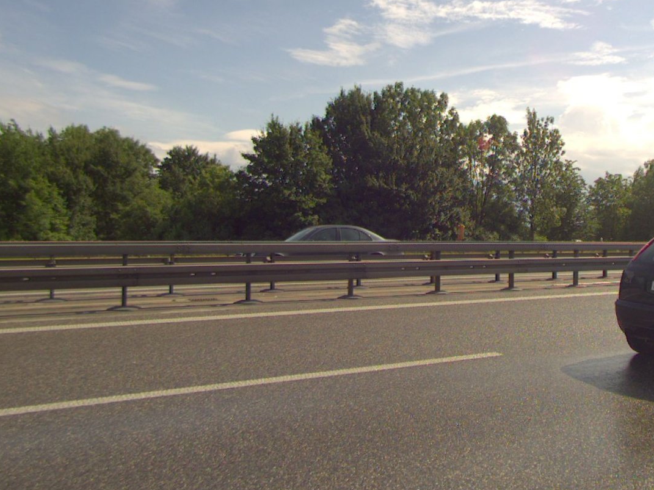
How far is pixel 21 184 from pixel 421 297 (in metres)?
48.3

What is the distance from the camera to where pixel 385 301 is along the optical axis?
10361mm

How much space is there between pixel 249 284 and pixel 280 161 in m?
25.3

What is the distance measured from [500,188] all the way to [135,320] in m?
37.8

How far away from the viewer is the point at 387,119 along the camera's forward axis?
4165 cm

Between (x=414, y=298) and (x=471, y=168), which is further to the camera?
(x=471, y=168)

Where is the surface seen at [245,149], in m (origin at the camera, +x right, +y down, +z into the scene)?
(-5.08, -5.84, 39.08)

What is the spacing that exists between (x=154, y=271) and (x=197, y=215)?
2893 centimetres

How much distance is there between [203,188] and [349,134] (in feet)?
34.0

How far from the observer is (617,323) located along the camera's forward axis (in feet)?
18.4

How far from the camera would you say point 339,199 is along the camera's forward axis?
40.6 m

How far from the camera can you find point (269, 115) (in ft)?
125

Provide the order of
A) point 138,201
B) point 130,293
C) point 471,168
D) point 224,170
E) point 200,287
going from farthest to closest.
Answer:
1. point 471,168
2. point 224,170
3. point 138,201
4. point 200,287
5. point 130,293

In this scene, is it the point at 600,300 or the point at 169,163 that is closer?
the point at 600,300

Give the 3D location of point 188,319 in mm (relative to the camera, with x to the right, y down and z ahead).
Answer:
(-1828, 965, 8535)

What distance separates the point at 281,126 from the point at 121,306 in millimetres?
28372

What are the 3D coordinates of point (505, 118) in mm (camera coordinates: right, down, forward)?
(13991, -9490, 45415)

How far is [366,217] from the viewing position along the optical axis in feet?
126

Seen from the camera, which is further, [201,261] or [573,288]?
[573,288]

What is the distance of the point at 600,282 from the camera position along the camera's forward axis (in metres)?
5.93

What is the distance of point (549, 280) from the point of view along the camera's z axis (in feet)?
47.0

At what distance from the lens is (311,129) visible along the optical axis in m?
45.1

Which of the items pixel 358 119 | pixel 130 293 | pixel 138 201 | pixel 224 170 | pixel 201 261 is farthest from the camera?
pixel 358 119
